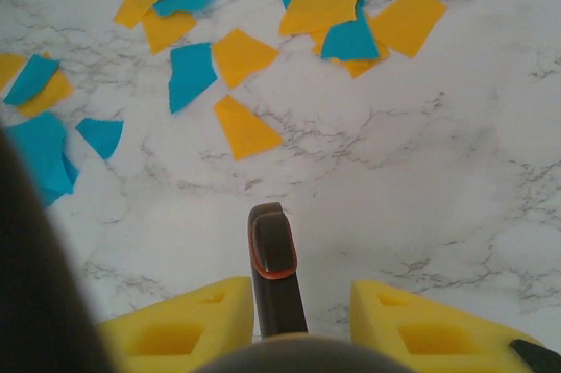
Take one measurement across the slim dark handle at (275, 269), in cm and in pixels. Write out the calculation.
Physical size ≈ 1.7 cm
Edges: (252, 273), (296, 266)
Size in the image = sqrt((296 - 252)^2 + (273 - 266)^2) = 45 px
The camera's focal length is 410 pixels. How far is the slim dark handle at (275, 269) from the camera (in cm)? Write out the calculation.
Depth = focal length * physical size / size in the image = 410 * 1.7 / 45 = 15.5 cm
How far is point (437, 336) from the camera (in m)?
0.070
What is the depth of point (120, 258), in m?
0.314
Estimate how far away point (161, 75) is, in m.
0.370
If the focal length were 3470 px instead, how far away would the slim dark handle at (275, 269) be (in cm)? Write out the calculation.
Depth = focal length * physical size / size in the image = 3470 * 1.7 / 45 = 131.1 cm
